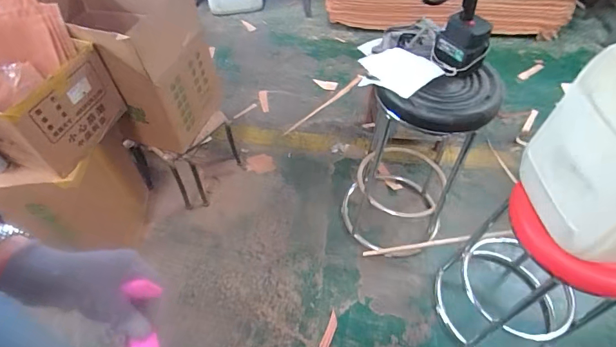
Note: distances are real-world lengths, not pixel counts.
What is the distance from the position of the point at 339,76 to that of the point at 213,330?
1.489 m

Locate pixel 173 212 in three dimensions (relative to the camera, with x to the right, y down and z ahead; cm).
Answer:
(-59.6, 17.2, 160.8)

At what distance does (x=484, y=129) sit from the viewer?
1968 millimetres

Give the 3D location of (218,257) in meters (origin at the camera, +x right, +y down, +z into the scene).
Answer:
(-0.358, 0.330, 1.465)

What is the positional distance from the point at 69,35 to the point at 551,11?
2.364 m

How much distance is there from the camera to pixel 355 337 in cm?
131.3

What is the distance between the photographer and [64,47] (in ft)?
3.263

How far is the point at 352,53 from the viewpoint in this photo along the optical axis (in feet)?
7.597

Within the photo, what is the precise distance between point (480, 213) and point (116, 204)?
1.403 metres

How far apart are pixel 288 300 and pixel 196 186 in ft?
1.838

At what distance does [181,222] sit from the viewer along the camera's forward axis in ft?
5.142

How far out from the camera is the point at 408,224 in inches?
61.29

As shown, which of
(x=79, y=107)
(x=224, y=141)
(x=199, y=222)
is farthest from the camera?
(x=224, y=141)

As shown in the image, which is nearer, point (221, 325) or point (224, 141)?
point (221, 325)

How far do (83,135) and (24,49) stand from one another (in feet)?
0.951

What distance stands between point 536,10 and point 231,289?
218.3 centimetres

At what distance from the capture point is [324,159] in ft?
5.803

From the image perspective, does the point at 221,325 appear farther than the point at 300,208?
No

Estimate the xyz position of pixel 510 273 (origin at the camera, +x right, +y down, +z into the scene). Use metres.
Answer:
(0.754, 0.373, 1.470)

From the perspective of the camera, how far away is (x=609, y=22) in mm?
2234

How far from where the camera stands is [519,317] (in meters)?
1.314

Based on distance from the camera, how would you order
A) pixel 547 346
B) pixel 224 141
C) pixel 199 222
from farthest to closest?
pixel 224 141 > pixel 199 222 > pixel 547 346

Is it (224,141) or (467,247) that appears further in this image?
(224,141)
